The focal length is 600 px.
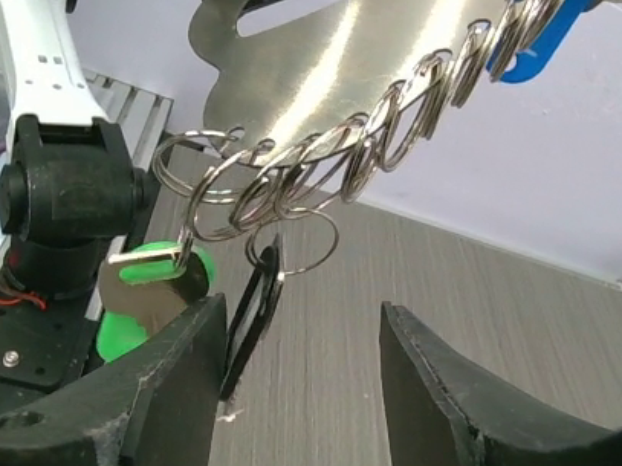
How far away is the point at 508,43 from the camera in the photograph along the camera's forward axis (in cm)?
11.1

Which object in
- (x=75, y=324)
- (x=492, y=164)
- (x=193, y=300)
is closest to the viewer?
(x=193, y=300)

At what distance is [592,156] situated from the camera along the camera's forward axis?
2.474 feet

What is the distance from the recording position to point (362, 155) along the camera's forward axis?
0.105m

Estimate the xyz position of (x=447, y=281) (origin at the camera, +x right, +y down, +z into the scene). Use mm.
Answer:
(152, 55, 669)

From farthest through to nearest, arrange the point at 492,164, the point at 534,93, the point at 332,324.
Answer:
the point at 492,164 > the point at 534,93 > the point at 332,324

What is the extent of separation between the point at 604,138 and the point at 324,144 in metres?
0.735

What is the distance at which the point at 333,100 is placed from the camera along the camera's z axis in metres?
0.110

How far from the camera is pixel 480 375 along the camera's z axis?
0.096 metres

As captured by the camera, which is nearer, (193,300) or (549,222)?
(193,300)

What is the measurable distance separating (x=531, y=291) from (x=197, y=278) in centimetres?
66.1

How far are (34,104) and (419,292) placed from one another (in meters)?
0.413

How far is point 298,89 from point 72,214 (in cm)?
29.6

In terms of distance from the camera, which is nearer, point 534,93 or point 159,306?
point 159,306

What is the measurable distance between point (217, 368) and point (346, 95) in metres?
0.069

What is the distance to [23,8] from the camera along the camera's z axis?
44.0 centimetres

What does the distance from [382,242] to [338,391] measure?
221 mm

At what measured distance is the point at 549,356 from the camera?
25.34 inches

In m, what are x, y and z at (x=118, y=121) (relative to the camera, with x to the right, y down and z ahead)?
(-0.211, -0.122, 0.658)

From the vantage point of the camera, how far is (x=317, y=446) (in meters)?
0.457

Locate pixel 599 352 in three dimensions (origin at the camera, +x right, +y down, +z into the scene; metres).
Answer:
(0.335, 0.138, 0.687)

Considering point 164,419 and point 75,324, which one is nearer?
point 164,419

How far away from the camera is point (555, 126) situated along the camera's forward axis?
726 mm
